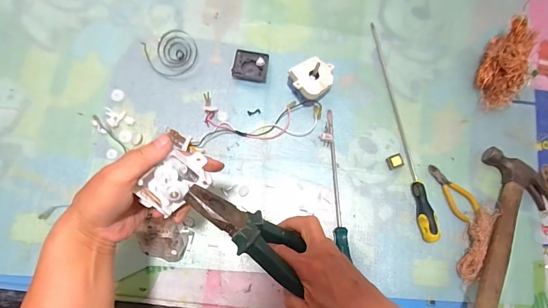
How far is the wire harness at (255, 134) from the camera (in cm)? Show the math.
Edge pixels: (203, 108), (320, 119)
Real span across the view ≈ 18.9 cm
Apparent span = √((320 − 203)² + (119 − 108)²) = 118 px
Focal length ≈ 320 px
Distance from the camera = focal length × real span / apparent span = 320 × 18.9 / 118 = 51.3 cm
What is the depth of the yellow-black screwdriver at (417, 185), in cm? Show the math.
Edge pixels: (370, 23), (433, 242)
Real span across the view ≈ 37.6 cm
Apparent span = √((433 − 370)² + (242 − 23)²) = 228 px
Distance from the camera = focal length × real span / apparent span = 320 × 37.6 / 228 = 52.8 cm
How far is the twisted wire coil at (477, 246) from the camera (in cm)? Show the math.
Edge pixels: (487, 207), (464, 282)
Real span across the view ≈ 12.2 cm
Apparent span = √((487 − 464)² + (282 − 207)²) = 78 px
Distance from the camera = focal length × real span / apparent span = 320 × 12.2 / 78 = 50.1 cm
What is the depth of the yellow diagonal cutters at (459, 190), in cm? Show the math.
Edge pixels: (428, 166), (479, 211)
Real span across the view ≈ 11.1 cm
Apparent span = √((479 − 428)² + (211 − 166)²) = 68 px
Distance from the camera = focal length × real span / apparent span = 320 × 11.1 / 68 = 52.2 cm
